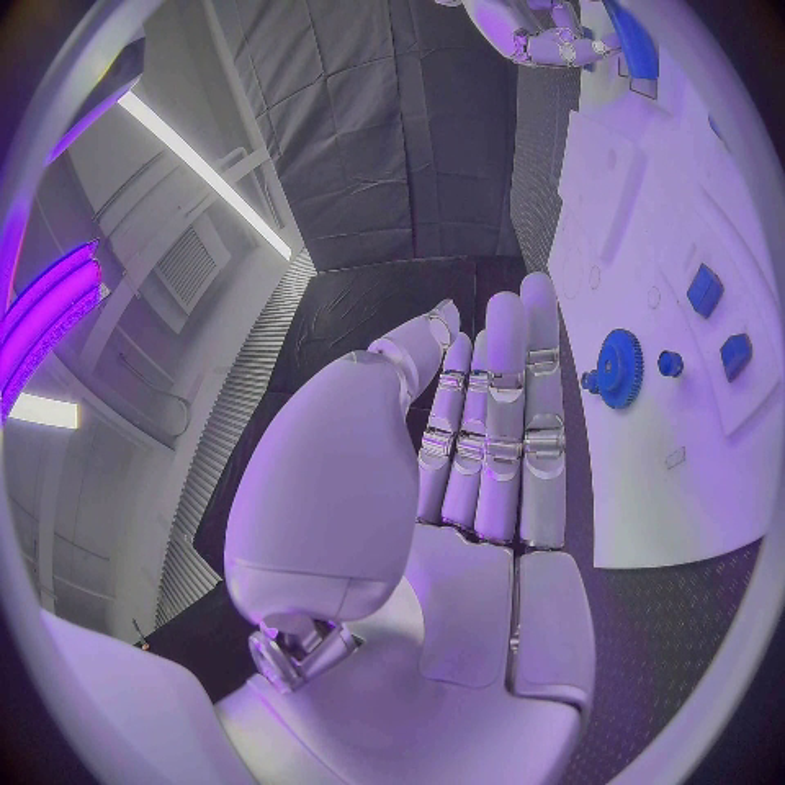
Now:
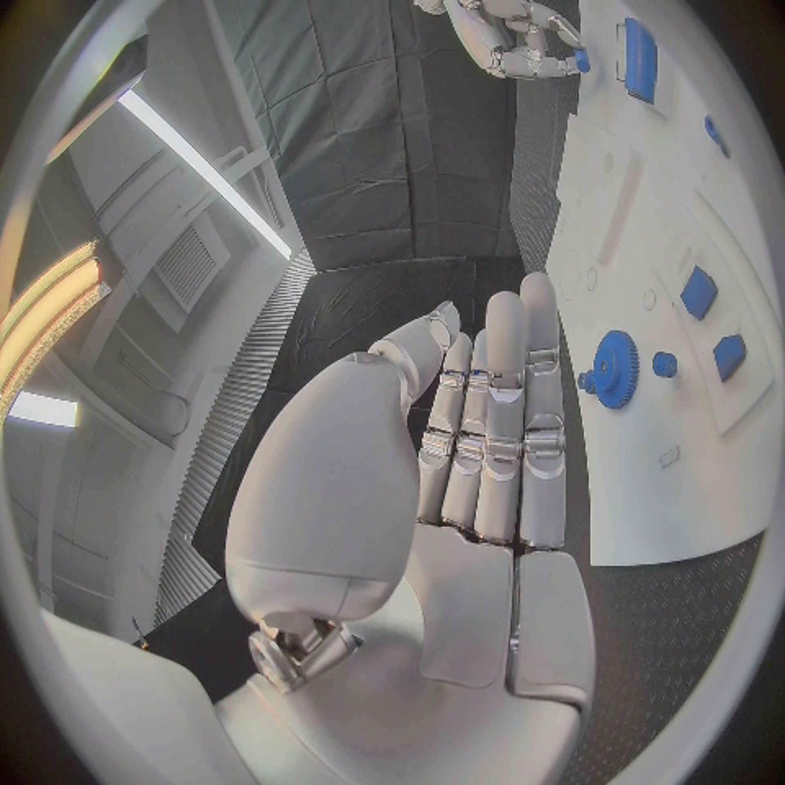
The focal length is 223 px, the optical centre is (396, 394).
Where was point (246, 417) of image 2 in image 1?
[246, 419]
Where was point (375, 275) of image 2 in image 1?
[375, 275]
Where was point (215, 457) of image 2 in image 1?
[216, 458]
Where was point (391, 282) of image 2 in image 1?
[392, 282]
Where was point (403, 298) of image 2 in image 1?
[403, 298]
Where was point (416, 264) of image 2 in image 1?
[416, 263]
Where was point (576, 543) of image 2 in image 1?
[577, 544]
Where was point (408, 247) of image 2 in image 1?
[408, 247]
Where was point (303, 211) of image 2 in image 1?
[303, 212]
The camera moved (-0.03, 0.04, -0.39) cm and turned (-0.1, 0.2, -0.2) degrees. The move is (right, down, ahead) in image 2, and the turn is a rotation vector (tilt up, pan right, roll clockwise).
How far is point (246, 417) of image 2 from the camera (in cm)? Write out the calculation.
Same point in image 1: (246, 419)
Lens distortion: too large to triangulate
Depth by eye ~ 106.3 cm
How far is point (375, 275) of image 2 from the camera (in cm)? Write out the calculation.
Same point in image 1: (375, 275)
Lens distortion: too large to triangulate
Depth by eye ~ 124.5 cm
